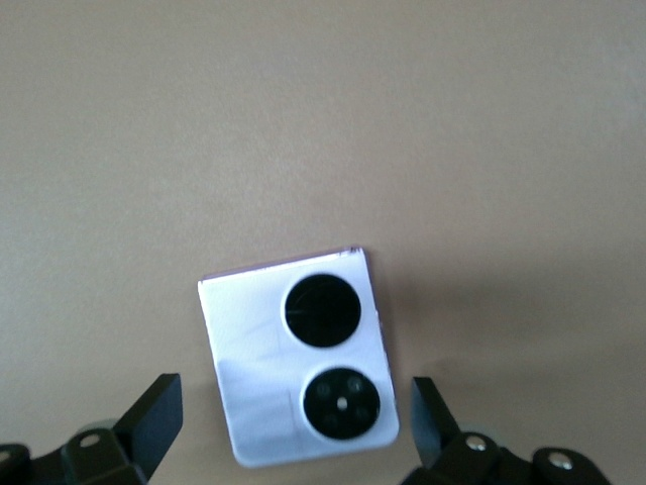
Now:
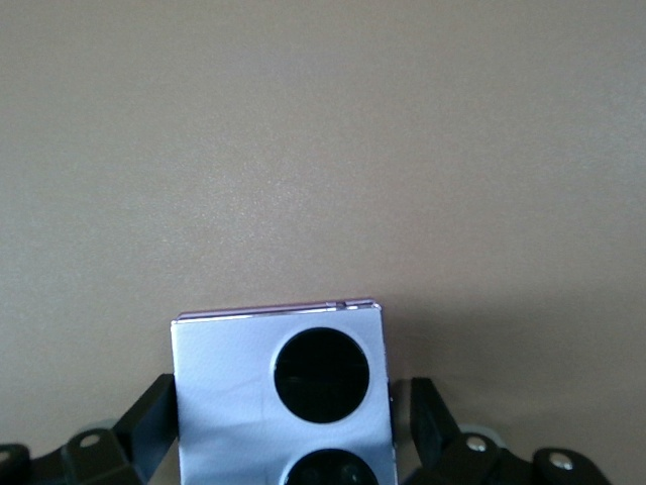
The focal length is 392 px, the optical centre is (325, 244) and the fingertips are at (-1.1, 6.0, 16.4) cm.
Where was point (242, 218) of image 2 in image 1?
[250, 191]
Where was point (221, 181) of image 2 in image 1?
[229, 160]
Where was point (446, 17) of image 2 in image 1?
out of view
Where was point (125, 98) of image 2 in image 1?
[140, 95]
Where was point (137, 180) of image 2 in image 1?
[159, 166]
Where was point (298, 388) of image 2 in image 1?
[304, 323]
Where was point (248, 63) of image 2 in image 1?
[242, 55]
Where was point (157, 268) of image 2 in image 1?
[184, 238]
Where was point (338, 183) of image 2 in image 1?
[328, 154]
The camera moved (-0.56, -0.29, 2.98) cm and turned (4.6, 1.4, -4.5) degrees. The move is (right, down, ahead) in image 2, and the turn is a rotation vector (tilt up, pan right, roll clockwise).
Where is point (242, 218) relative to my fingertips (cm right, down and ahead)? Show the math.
Same point in image 1: (250, 191)
Lens distortion: small
Without the rotation = (250, 191) rotated by (-4.6, -1.4, 4.5) degrees = (244, 217)
Parallax in x = 244 - 242 = 2 px, too small to triangulate
Estimated depth ≈ 15.5 cm
Right of the camera = (x - centre x) · depth / focal length = (242 - 325) · 15.5 / 392 = -3.3 cm
Down from the camera = (y - centre y) · depth / focal length = (218 - 244) · 15.5 / 392 = -1.0 cm
Offset = (right, down, depth) - fingertips = (-3.3, -1.0, 15.5) - (-1.1, 6.0, 16.4) = (-2.2, -7.0, -0.9) cm
Between the fingers? no
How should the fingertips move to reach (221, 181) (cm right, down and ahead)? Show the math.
Same point in image 1: (229, 160)
Lens distortion: small
Without the rotation = (229, 160) rotated by (-4.6, -1.4, 4.5) degrees = (226, 184)
Parallax in x = 226 - 221 = 5 px, too small to triangulate
Estimated depth ≈ 15.7 cm
Right of the camera = (x - centre x) · depth / focal length = (221 - 325) · 15.7 / 392 = -4.2 cm
Down from the camera = (y - centre y) · depth / focal length = (181 - 244) · 15.7 / 392 = -2.5 cm
Offset = (right, down, depth) - fingertips = (-4.2, -2.5, 15.7) - (-1.1, 6.0, 16.4) = (-3.1, -8.5, -0.7) cm
Between the fingers? no
